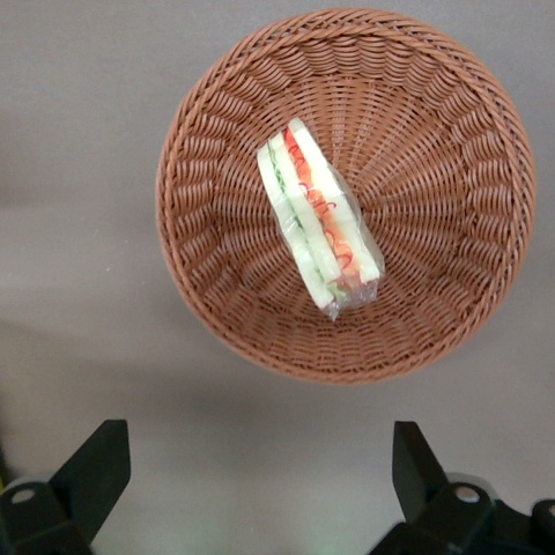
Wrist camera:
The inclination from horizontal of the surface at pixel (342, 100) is 3 deg.
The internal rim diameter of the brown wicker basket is 11 inches.
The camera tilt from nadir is 21 deg.
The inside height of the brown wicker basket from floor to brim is 2 inches.
